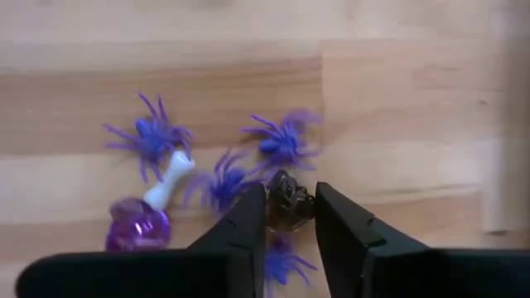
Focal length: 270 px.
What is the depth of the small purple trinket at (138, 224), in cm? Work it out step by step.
True span ≈ 2.4 cm
Edges: (111, 224), (169, 224)
Span in pixels = 169 − 111 = 58 px
Depth = focal length × true span ÷ span in pixels = 270 × 2.4 ÷ 58 = 11.2 cm
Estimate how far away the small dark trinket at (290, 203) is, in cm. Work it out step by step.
True span ≈ 2.2 cm
Edges: (289, 230), (291, 177)
Span in pixels = √((291 − 289)² + (230 − 177)²) = 53 px
Depth = focal length × true span ÷ span in pixels = 270 × 2.2 ÷ 53 = 11.2 cm
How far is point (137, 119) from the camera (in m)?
0.106
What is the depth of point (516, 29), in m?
0.114
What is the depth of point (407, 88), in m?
0.113
